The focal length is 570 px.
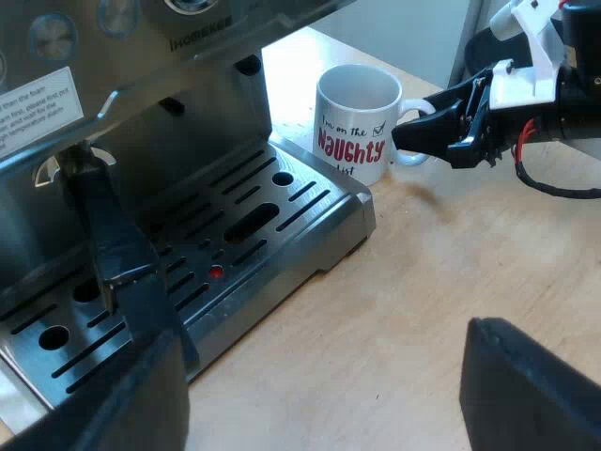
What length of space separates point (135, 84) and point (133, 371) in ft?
0.629

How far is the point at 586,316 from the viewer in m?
0.482

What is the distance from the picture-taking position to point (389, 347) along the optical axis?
0.450m

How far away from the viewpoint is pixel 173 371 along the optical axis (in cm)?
11.0

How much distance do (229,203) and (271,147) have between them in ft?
0.270

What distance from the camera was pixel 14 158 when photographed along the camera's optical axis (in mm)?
229

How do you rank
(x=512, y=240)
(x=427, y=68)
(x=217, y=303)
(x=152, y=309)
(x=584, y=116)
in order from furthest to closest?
(x=427, y=68) → (x=512, y=240) → (x=584, y=116) → (x=217, y=303) → (x=152, y=309)

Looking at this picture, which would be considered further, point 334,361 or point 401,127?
point 401,127

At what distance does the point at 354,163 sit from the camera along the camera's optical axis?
550mm

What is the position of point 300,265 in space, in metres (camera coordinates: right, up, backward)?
(-0.006, -0.020, -0.450)

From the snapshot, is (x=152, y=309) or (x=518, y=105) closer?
(x=152, y=309)

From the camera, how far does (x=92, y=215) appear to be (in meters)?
0.258

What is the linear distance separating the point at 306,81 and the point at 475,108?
28.3 cm

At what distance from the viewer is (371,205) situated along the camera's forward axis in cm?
49.8

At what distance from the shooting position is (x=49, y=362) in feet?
1.201

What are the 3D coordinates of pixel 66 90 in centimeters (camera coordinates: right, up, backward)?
(-9.8, 6.0, -23.2)

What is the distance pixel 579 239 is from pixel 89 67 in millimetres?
470

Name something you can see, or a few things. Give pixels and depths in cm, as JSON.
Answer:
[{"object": "brushed-steel espresso machine", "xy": [114, 104], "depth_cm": 25.3}]
